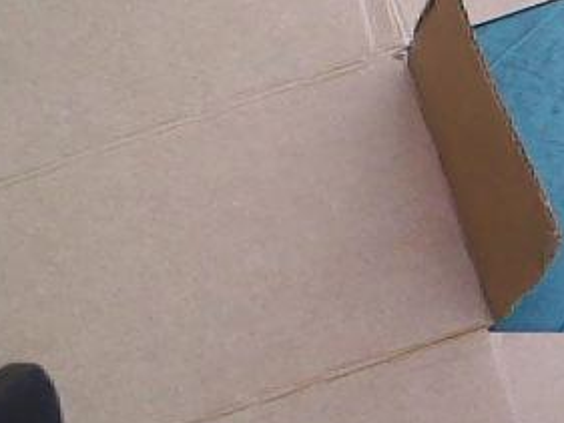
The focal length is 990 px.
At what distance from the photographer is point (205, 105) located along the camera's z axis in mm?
348

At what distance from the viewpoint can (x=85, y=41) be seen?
361 millimetres

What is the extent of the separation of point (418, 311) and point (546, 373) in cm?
4.6

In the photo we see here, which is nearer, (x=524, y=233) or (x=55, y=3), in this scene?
(x=524, y=233)

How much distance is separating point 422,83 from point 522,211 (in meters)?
0.085

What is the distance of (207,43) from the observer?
13.83 inches

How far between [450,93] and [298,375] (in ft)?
0.350

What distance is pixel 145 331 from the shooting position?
34.2 centimetres

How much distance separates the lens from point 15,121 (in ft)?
1.187

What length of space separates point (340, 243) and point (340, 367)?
0.134 ft

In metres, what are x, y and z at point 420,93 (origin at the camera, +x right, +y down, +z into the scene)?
(0.046, -0.040, 0.330)

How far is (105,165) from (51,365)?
0.069m

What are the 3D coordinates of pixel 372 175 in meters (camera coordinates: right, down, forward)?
(0.030, -0.012, 0.333)

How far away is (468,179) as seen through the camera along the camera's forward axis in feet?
0.981

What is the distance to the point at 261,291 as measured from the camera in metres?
0.336

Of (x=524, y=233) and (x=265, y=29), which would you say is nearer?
(x=524, y=233)

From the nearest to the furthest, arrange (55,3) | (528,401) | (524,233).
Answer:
1. (524,233)
2. (528,401)
3. (55,3)

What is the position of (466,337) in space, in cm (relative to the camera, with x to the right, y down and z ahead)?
(6.0, 4.1, 31.9)

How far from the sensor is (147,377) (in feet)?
1.113

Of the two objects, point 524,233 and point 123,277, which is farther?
point 123,277

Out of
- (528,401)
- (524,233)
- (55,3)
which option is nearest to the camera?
(524,233)

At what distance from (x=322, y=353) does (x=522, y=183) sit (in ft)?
0.361

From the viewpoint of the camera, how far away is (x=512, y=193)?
0.255 m
